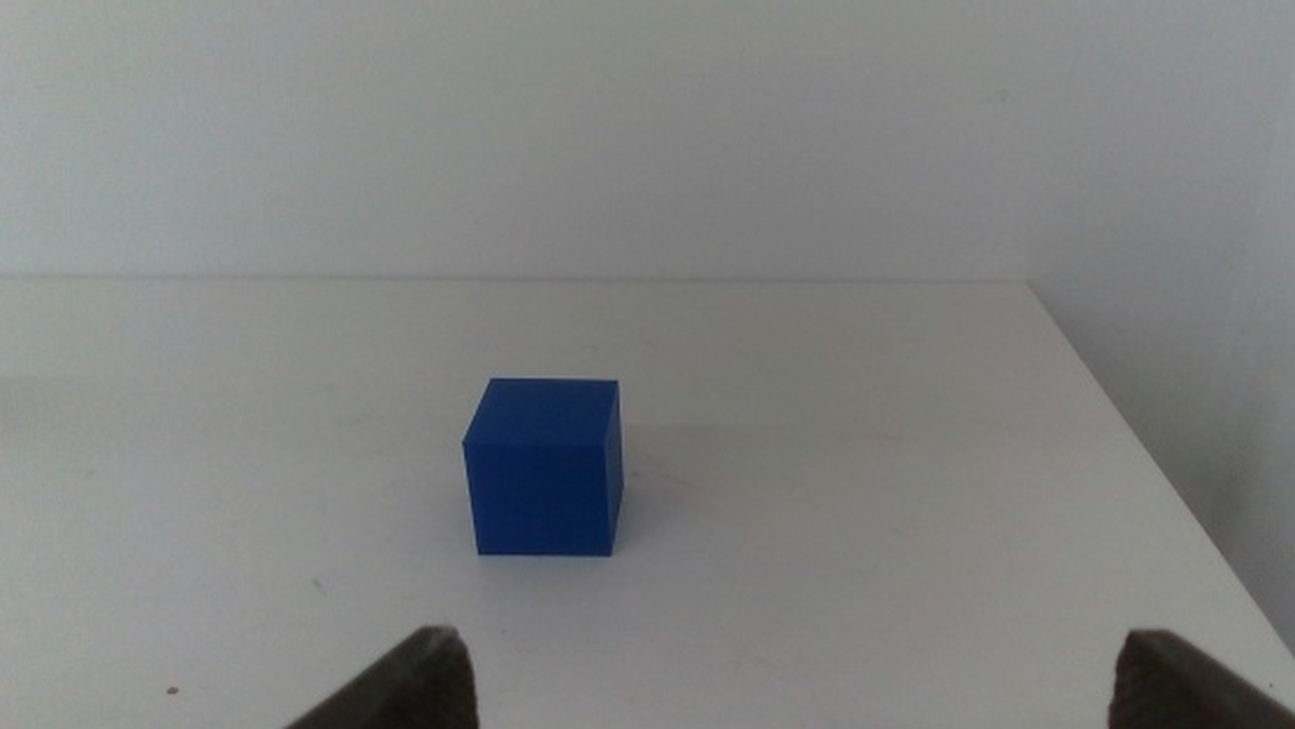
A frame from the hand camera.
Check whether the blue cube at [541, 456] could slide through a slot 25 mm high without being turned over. no
